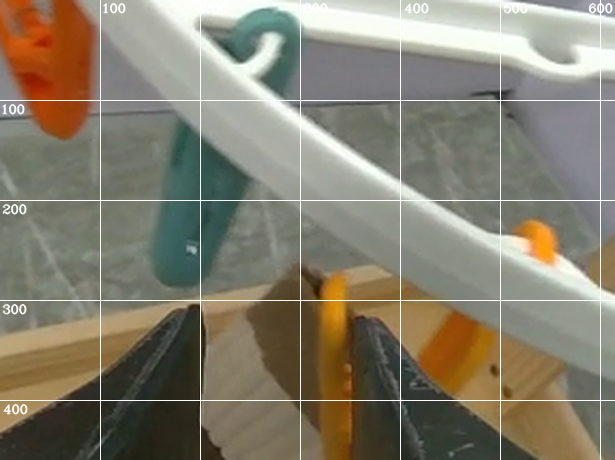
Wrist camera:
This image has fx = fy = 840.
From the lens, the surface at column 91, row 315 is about 614mm away.
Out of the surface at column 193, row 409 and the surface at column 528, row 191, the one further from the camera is the surface at column 528, row 191.
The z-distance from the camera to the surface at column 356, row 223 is 134mm.
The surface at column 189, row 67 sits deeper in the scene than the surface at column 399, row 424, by 44mm.
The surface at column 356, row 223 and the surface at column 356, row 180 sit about 7mm from each other.
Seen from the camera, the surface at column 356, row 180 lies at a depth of 131mm.
